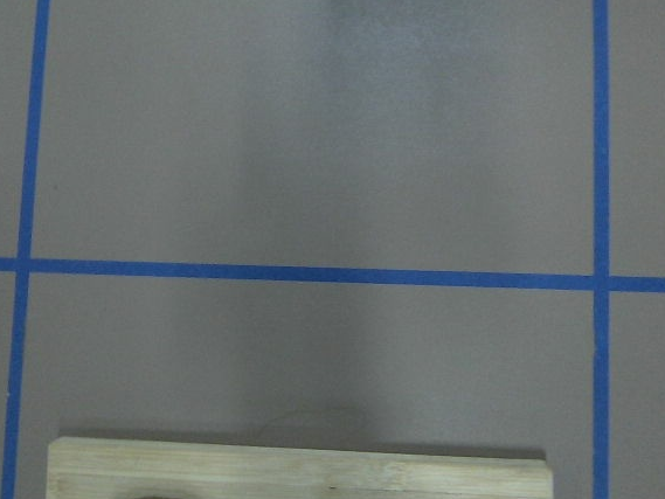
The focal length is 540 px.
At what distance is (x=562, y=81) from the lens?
366mm

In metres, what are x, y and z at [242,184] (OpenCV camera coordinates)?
(-0.063, -0.046, 0.382)

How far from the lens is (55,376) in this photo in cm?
38.7

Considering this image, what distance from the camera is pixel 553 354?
1.172 feet

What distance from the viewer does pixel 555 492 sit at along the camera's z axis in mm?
353

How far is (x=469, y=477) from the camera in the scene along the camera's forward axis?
0.34 m

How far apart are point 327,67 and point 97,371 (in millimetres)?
269

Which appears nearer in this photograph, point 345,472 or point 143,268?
point 345,472

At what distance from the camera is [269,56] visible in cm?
38.5

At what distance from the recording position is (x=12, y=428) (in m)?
0.39

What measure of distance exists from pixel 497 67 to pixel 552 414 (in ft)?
0.78

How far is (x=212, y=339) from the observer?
1.241 feet

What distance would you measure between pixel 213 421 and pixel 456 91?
0.28 m

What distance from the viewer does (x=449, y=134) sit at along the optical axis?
37.1 cm

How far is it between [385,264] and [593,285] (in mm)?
139

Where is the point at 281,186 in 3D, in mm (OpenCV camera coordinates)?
(-36, -44, 379)

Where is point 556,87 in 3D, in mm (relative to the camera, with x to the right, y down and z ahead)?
(154, -111, 366)

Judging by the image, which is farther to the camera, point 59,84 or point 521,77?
point 59,84

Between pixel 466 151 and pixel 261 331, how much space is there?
0.19m

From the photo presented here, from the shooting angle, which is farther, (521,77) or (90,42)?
(90,42)

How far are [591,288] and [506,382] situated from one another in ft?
0.28
